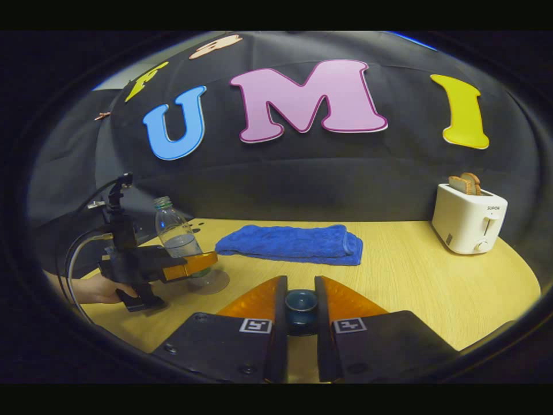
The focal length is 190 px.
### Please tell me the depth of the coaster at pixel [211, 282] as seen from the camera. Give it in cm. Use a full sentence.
The estimated depth of the coaster at pixel [211, 282] from the camera is 33.2 cm.

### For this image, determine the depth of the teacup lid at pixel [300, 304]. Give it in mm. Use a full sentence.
In camera coordinates, the teacup lid at pixel [300, 304] has a depth of 104 mm.

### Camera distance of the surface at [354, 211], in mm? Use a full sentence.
In camera coordinates, the surface at [354, 211] has a depth of 488 mm.

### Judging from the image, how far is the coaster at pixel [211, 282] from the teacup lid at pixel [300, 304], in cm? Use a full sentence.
The direct distance between the coaster at pixel [211, 282] and the teacup lid at pixel [300, 304] works out to 29.2 cm.

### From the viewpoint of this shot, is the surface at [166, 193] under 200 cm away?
yes

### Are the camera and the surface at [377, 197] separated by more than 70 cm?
no

